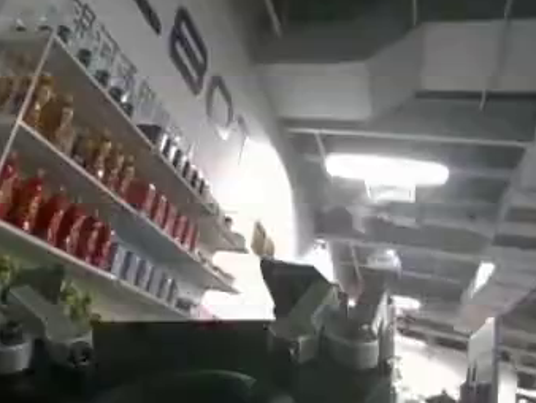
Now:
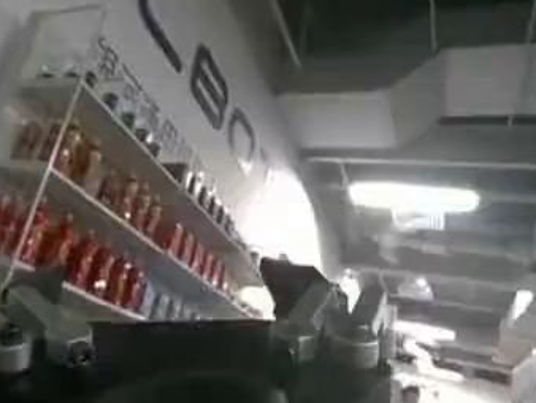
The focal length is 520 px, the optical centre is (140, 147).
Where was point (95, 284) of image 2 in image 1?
[65, 240]
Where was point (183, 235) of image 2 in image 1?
[156, 197]
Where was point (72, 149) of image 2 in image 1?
[43, 104]
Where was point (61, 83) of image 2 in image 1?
[34, 37]
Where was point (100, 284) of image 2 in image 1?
[70, 241]
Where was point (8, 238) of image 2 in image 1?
out of view
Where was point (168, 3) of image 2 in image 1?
out of view
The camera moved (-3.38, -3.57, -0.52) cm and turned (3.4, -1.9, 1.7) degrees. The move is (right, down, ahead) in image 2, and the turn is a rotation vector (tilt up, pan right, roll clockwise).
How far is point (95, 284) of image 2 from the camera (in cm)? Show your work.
In image 1: (65, 240)
Lens distortion: small
Without the rotation = (65, 240) rotated by (-3.4, 1.9, -1.7) degrees = (85, 274)
Disparity in x = 85 - 95 = -10 px
Pixels from centre = 85 - 140 = -55 px
Depth = (focal length * move right - pixels from centre * move ahead) / disparity = (520 * (-3.38) - (-55) * (-0.52)) / (-10) = (-1757.6 - 28.6) / (-10) = -1786.2 / (-10) = 178.6 cm
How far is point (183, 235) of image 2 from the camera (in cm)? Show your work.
In image 1: (156, 197)
Lens distortion: small
Without the rotation = (156, 197) rotated by (-3.4, 1.9, -1.7) degrees = (175, 228)
Disparity in x = 175 - 183 = -8 px, too small to triangulate
Depth ~ 229.7 cm
